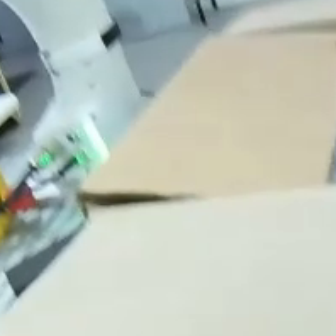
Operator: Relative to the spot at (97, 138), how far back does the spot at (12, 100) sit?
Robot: Around 330 millimeters.
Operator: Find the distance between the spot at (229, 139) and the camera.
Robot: Around 311 millimeters.
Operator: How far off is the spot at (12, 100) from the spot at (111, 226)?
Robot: Around 976 millimeters.
